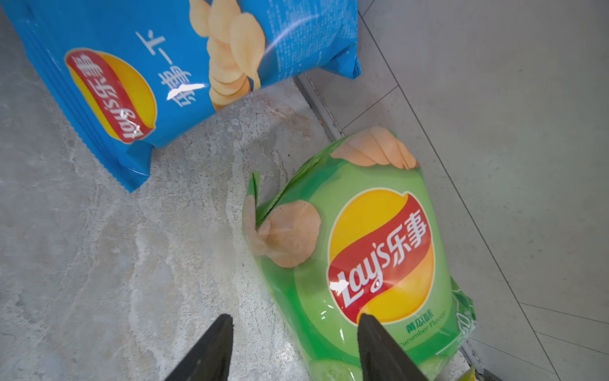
Input: What's the hand-relative offset to the blue foil chip bag near (140,66)? Report lengths in centimeters.
Output: The gripper-frame move from the fingertips to the blue foil chip bag near (140,66) is 7.7 centimetres left, 9.7 centimetres up and 5.8 centimetres forward.
